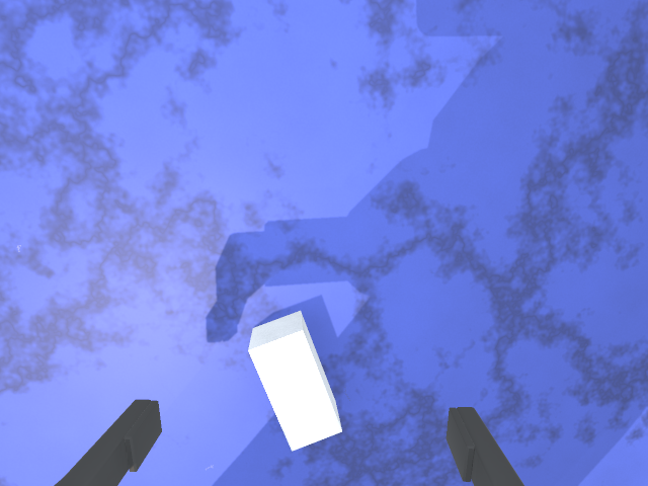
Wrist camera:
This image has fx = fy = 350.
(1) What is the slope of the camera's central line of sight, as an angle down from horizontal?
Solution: 78 deg
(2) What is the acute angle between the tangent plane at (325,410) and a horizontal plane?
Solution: 1 deg
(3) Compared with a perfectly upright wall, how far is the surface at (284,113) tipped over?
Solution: 90 deg
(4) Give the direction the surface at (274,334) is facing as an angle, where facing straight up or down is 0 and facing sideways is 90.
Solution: 90 deg
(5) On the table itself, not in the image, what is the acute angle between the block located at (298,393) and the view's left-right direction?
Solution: 71 deg
